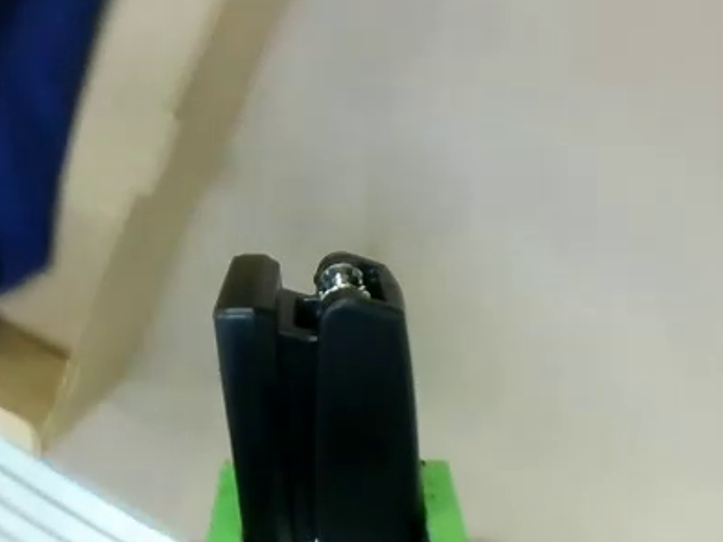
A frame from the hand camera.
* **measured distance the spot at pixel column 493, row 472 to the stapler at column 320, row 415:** 21.7 centimeters.
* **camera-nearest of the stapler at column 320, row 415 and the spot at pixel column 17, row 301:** The stapler at column 320, row 415.
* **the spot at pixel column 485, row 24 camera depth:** 27.1 centimeters.
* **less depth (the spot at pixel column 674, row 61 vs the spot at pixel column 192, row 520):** The spot at pixel column 674, row 61.
